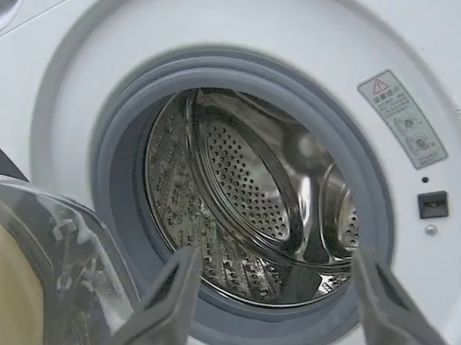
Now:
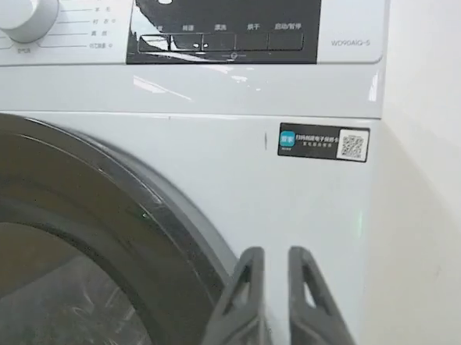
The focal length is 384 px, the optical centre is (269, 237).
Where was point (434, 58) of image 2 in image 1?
out of view
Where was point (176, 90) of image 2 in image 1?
out of view
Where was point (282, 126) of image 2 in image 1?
out of view
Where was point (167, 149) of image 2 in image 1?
out of view
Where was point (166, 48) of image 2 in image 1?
out of view
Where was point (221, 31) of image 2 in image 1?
out of view
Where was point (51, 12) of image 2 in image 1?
out of view
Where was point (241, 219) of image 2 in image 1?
out of view
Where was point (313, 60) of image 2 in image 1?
out of view
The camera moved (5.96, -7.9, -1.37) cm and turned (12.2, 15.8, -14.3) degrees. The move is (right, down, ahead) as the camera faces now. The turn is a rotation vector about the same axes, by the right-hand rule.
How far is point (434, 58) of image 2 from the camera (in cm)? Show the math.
In image 1: out of view, so can't triangulate
Depth by eye ≈ 71.8 cm
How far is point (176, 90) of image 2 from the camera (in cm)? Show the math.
In image 1: out of view, so can't triangulate
Depth by eye ≈ 30.0 cm
